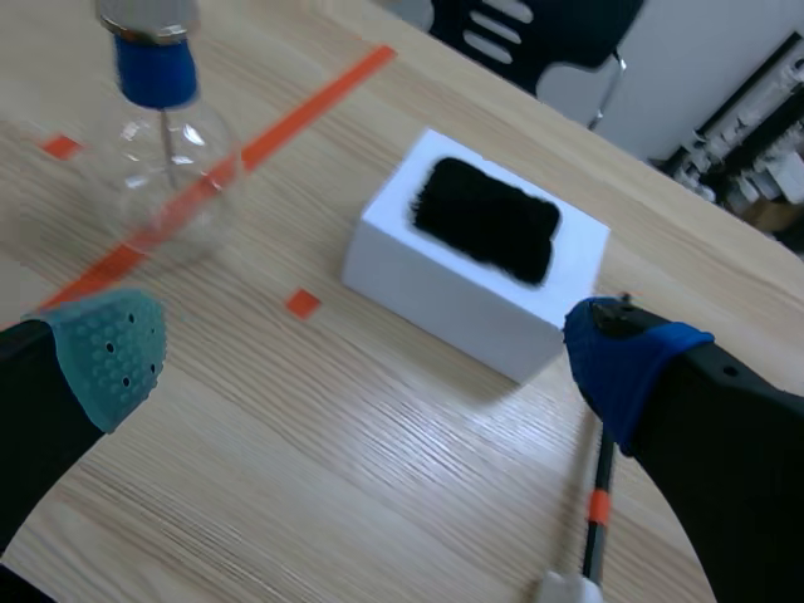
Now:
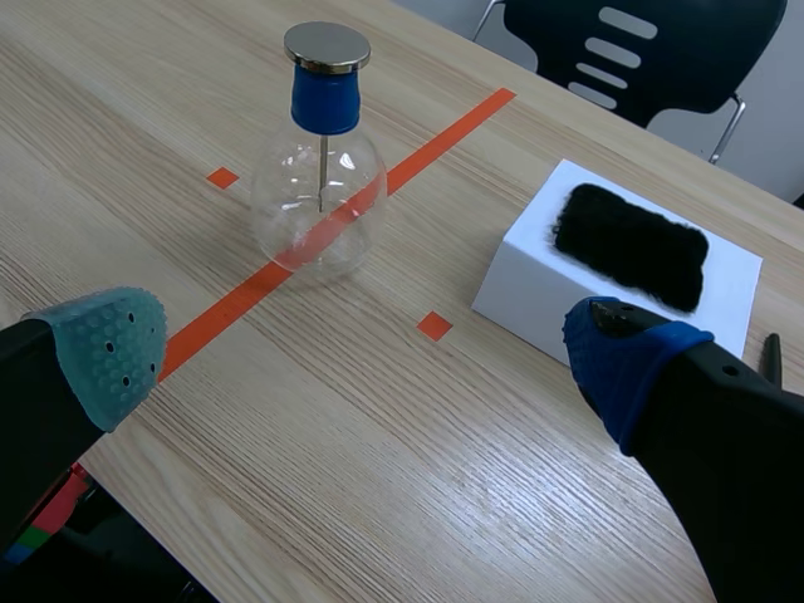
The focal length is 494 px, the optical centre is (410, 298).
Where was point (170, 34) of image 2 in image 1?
out of view
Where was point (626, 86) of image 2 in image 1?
[519, 40]
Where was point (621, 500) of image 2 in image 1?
[480, 461]
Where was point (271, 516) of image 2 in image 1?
[129, 515]
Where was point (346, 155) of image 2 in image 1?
[191, 130]
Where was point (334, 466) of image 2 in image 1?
[197, 457]
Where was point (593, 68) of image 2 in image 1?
[487, 19]
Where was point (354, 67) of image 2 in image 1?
[183, 37]
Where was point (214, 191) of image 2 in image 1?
[51, 163]
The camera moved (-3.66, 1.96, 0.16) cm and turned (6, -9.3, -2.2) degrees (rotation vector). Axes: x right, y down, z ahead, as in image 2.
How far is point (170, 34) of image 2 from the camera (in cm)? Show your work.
Same point in image 1: out of view, so can't triangulate
Depth ≈ 51.4 cm
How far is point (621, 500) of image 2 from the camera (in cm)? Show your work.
Same point in image 1: (480, 461)
Lens distortion: small
With the camera's turn undone = (480, 461) rotated by (-6, 9.3, 2.2) degrees = (561, 533)
Disparity in x = 561 - 621 = -60 px
Pixels from centre = 561 - 410 = 151 px
Depth = (focal length * move right - pixels from centre * move ahead) / disparity = (494 * (-3.66) - 151 * 0.16) / (-60) = (-1808.04 - 24.16) / (-60) = -1832.2 / (-60) = 30.5 cm
